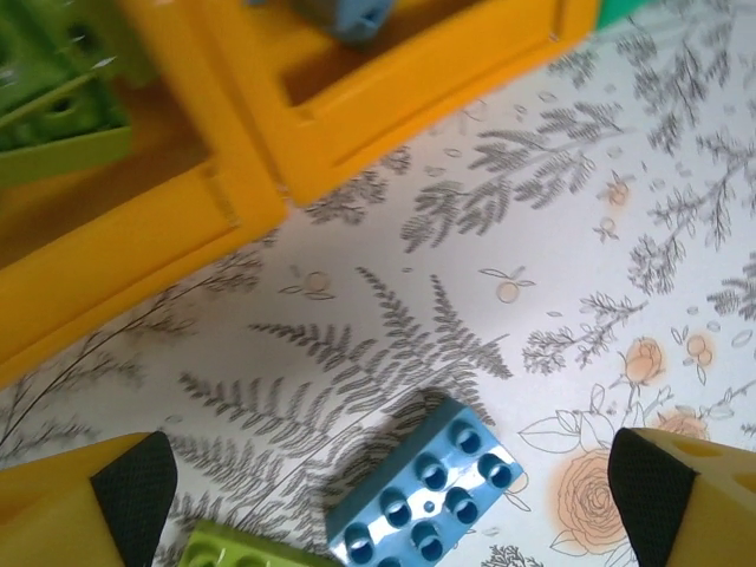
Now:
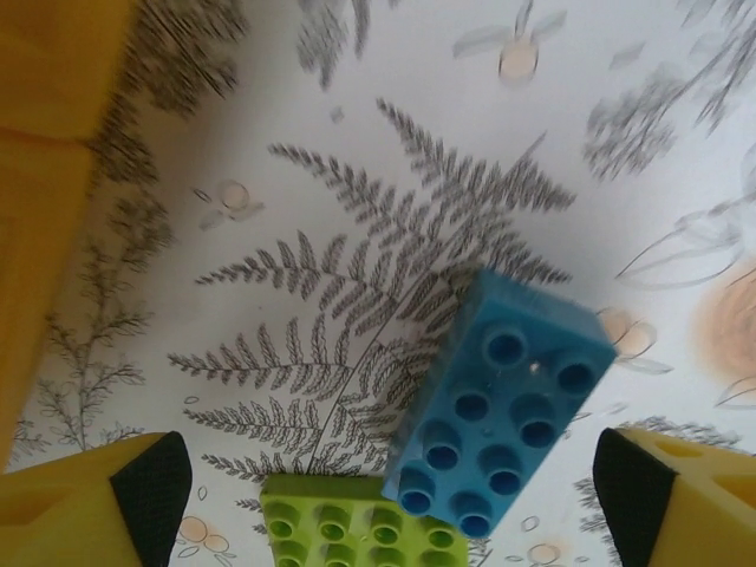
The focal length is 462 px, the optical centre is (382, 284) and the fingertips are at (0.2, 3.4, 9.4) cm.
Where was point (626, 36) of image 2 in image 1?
[556, 305]
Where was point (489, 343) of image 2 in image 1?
[459, 436]
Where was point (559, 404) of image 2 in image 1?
[484, 497]
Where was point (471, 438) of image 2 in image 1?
[416, 511]
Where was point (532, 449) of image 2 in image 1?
[461, 524]
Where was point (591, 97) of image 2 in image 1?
[533, 326]
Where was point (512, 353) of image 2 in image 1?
[472, 447]
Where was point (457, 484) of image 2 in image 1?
[393, 548]
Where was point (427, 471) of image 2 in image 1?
[372, 533]
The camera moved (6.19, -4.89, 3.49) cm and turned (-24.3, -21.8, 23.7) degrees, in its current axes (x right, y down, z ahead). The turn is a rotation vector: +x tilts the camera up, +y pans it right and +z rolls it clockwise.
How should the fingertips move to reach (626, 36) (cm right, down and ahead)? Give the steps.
Match in image 1: (556, 305)
Lens distortion: small
Without the rotation = (556, 305) rotated by (24.3, 21.8, -23.7) degrees = (785, -76)
Parallax in x = 785 - 626 = 159 px
Pixels from centre = 785 - 382 = 403 px
Depth = (focal length * move right - pixels from centre * move ahead) / parallax = (462 * 6.19 - 403 * 3.49) / 159 = (2859.78 - 1406.47) / 159 = 1453.31 / 159 = 9.1 cm
Right of the camera = (x - centre x) * depth / focal length = (626 - 382) * 9.1 / 462 = 4.8 cm
Down from the camera = (y - centre y) * depth / focal length = (36 - 284) * 9.1 / 462 = -4.9 cm
Offset = (right, down, depth) - fingertips = (4.8, -4.9, 9.1) - (0.2, 3.4, 9.4) = (4.6, -8.3, -0.3) cm
Between the fingers? no
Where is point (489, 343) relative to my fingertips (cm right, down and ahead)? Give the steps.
Match in image 1: (459, 436)
Lens distortion: small
Without the rotation = (459, 436) rotated by (24.3, 21.8, -23.7) degrees = (676, 156)
Parallax in x = 676 - 489 = 187 px
Pixels from centre = 676 - 382 = 294 px
Depth = (focal length * move right - pixels from centre * move ahead) / parallax = (462 * 6.19 - 294 * 3.49) / 187 = (2859.78 - 1026.06) / 187 = 1833.72 / 187 = 9.8 cm
Right of the camera = (x - centre x) * depth / focal length = (489 - 382) * 9.8 / 462 = 2.3 cm
Down from the camera = (y - centre y) * depth / focal length = (343 - 284) * 9.8 / 462 = 1.3 cm
Offset = (right, down, depth) - fingertips = (2.3, 1.3, 9.8) - (0.2, 3.4, 9.4) = (2.1, -2.1, 0.4) cm
Between the fingers? maybe
